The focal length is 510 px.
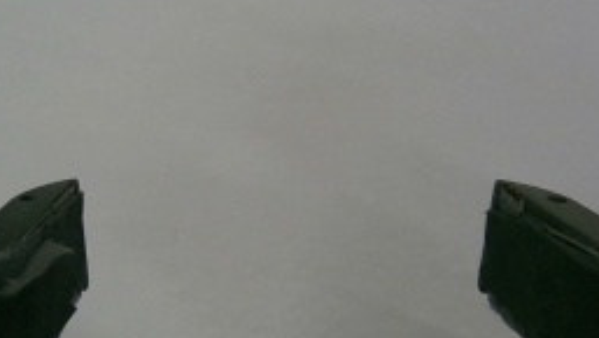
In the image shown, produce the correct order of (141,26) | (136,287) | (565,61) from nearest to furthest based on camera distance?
(136,287) < (565,61) < (141,26)

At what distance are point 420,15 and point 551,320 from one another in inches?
5.85

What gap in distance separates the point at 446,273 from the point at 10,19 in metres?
0.223

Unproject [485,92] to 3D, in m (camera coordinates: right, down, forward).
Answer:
(0.063, -0.026, 0.182)

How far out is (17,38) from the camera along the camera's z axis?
8.81 inches

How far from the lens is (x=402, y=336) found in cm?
14.7

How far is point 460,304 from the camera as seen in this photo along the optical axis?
0.492 feet

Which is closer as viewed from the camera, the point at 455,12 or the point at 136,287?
the point at 136,287

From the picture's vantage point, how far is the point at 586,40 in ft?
0.612

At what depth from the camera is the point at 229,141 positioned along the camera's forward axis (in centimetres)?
18.4

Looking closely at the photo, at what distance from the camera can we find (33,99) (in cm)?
20.6

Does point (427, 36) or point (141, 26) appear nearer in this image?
point (427, 36)

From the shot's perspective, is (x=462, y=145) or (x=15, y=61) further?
(x=15, y=61)

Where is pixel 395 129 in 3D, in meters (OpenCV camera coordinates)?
(0.032, -0.013, 0.179)

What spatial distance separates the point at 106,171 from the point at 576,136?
0.161 meters

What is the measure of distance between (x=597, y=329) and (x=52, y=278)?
7.6 centimetres

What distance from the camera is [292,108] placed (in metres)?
0.188

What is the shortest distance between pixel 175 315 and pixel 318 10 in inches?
5.15

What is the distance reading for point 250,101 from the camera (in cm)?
19.1

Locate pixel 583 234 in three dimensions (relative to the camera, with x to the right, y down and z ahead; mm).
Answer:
(38, 9, 72)

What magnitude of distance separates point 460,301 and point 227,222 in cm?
7.5

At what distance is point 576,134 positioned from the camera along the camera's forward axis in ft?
0.560

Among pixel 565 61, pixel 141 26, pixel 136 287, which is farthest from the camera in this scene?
pixel 141 26
